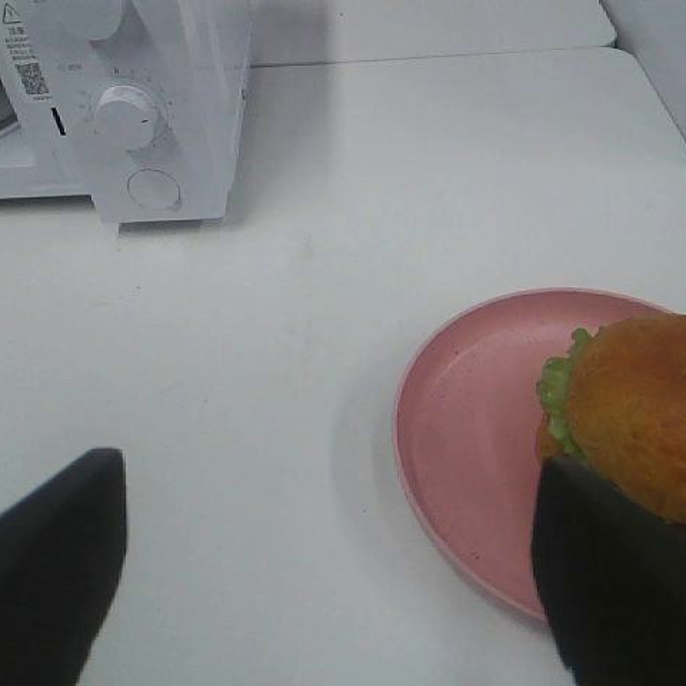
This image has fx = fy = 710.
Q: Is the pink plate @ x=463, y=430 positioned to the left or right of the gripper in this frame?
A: right
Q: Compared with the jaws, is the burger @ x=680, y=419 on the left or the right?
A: right
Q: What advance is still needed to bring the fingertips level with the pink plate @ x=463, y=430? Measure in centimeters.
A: 24.8 centimeters
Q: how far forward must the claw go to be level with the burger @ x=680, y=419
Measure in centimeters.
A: 15.6 centimeters
